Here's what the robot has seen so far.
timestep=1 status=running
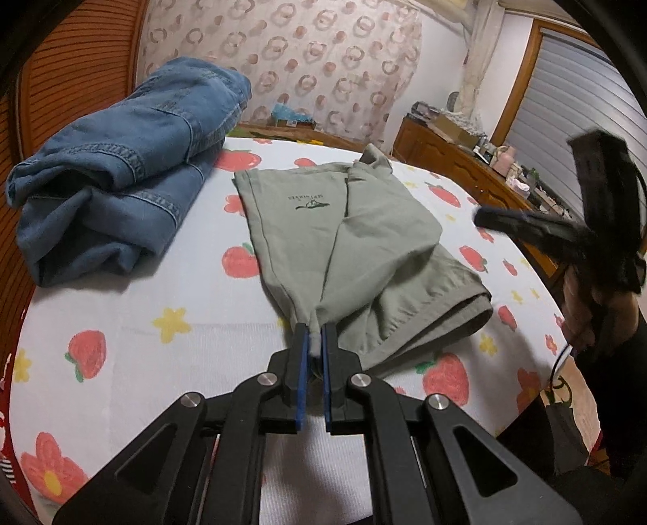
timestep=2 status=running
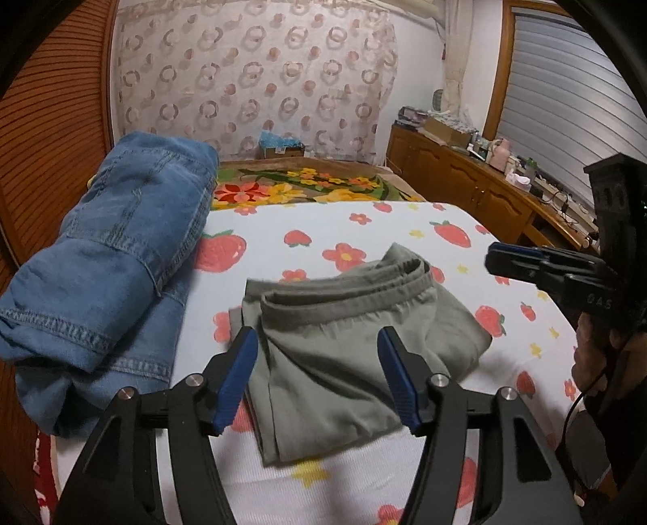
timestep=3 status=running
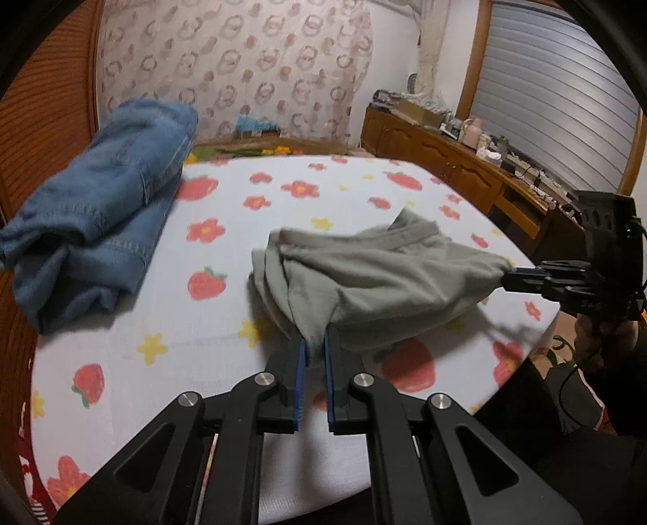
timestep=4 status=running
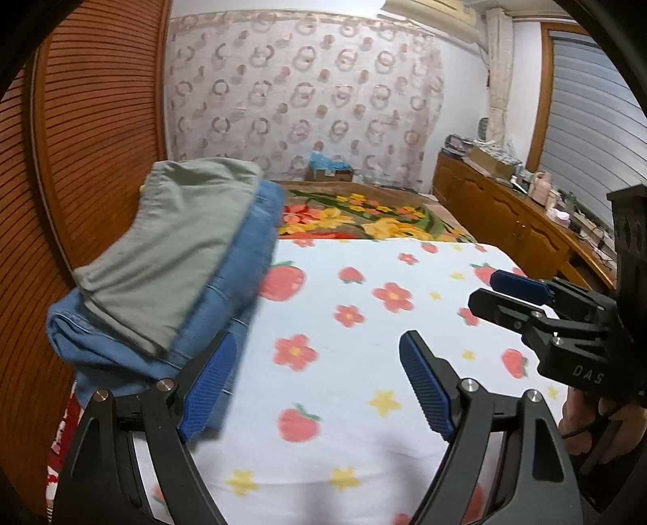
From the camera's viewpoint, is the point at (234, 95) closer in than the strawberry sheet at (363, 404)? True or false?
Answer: False
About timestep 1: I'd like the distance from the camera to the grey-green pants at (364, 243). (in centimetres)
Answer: 20.8
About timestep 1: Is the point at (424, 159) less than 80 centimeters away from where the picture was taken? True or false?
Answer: False
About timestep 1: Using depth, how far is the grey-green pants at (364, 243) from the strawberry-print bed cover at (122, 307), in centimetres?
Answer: 19.5
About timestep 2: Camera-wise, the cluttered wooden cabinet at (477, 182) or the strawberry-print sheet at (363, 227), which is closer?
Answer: strawberry-print sheet
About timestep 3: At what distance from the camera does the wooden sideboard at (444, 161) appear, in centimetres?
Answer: 139.1
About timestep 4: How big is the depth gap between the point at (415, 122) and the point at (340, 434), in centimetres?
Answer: 157.8
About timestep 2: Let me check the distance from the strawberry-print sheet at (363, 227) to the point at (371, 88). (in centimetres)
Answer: 201.9
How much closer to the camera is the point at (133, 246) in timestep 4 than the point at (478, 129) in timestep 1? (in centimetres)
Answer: 132.6
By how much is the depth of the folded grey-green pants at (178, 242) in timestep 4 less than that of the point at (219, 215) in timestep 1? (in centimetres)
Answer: 3.8
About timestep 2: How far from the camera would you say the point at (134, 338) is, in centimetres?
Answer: 14.2
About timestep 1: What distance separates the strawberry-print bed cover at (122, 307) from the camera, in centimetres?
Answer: 13.1
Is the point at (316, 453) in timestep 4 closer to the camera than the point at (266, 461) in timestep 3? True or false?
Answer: False
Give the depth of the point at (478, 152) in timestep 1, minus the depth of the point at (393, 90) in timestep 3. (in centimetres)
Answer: -41.4
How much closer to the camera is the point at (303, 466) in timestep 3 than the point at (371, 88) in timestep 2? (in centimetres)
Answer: 155.1
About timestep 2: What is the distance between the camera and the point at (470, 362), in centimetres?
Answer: 18.0
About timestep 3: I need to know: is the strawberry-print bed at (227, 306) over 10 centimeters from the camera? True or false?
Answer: True
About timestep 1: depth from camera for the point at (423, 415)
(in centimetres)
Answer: 6.3
